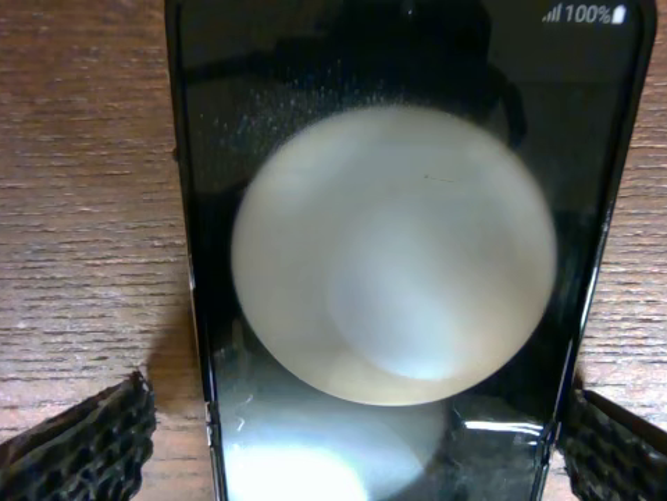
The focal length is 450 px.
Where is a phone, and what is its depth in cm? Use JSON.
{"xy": [530, 67], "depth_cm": 6.9}
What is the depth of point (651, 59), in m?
0.073
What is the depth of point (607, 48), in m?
0.070
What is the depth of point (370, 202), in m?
0.071
